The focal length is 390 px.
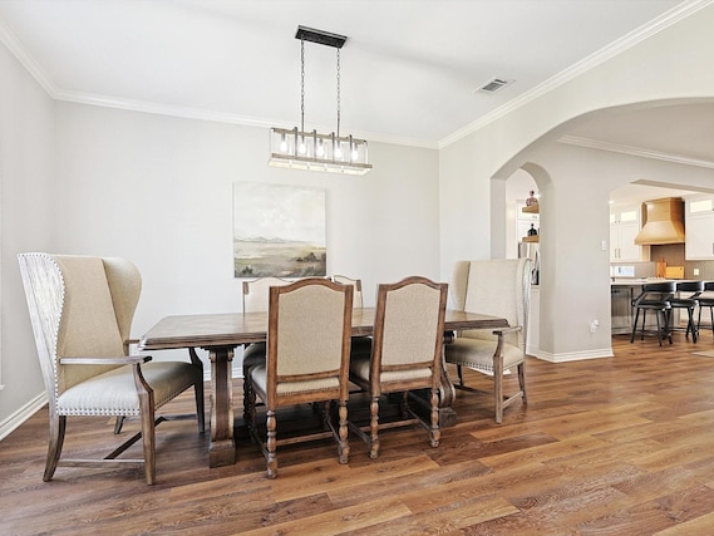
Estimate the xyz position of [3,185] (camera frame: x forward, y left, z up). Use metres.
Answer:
(2.55, 2.37, 0.56)

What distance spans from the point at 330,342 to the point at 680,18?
9.56ft

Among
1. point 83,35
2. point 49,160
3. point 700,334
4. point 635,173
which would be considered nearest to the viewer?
point 83,35

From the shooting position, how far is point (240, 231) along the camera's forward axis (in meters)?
4.03

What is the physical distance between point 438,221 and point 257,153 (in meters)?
2.34

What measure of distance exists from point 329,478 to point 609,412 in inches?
89.5

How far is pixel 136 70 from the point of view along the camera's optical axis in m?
3.10

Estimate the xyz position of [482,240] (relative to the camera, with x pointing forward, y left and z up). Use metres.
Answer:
(4.31, -1.36, 0.30)

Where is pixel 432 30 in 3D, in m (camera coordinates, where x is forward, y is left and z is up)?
(2.66, -0.51, 1.60)

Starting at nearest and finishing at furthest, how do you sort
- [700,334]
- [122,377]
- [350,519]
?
[350,519]
[122,377]
[700,334]

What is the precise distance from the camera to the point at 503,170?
4096mm

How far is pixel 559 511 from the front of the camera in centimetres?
178

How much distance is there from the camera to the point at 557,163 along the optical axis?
4642mm

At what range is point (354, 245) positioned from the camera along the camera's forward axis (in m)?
4.55

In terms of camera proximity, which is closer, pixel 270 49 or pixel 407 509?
pixel 407 509

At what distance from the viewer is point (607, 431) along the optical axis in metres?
2.66

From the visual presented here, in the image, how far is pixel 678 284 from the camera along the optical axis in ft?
20.0

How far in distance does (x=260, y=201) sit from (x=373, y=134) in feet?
5.12

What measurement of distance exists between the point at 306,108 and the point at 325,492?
11.0ft

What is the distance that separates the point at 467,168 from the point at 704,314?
663cm

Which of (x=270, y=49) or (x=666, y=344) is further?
(x=666, y=344)

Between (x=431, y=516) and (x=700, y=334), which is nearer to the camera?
(x=431, y=516)

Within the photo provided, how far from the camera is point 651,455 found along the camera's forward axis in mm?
2334
